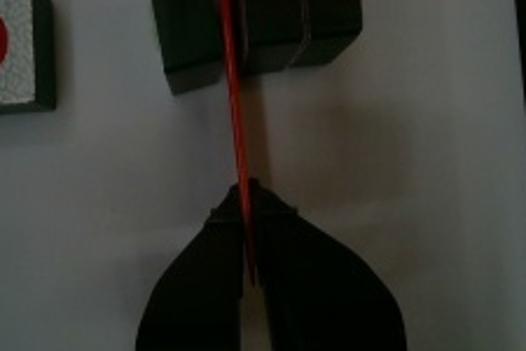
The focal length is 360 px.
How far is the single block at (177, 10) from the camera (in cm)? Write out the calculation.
Real size ~ 1.9 cm
Endpoints: (156, 14), (214, 4)
Apparent size = sqrt((214 - 156)**2 + (14 - 4)**2) = 59 px
Depth = focal length * real size / apparent size = 360 * 1.9 / 59 = 11.6 cm
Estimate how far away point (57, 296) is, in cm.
15.3
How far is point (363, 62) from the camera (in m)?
0.154
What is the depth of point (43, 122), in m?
0.148
